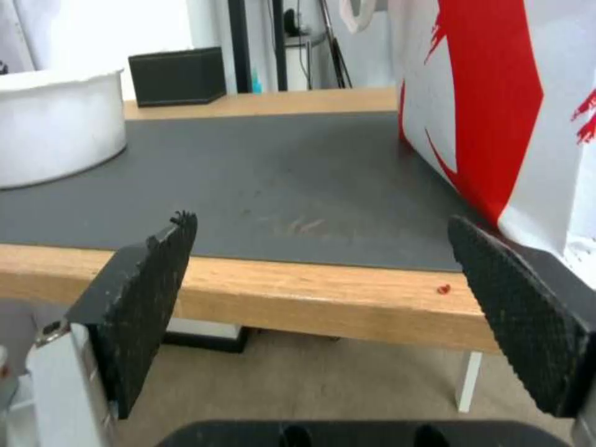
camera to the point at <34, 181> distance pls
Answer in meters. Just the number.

0.387

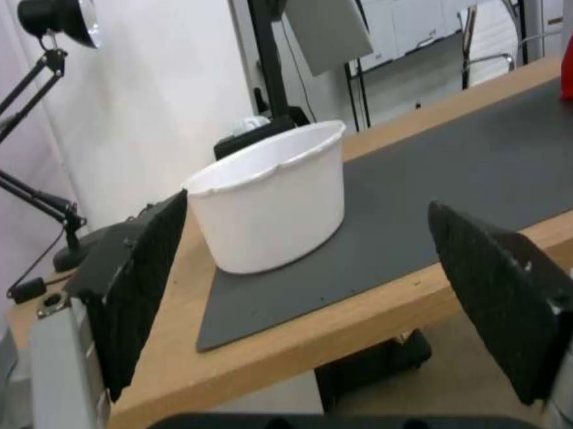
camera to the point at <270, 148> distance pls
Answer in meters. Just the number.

0.525

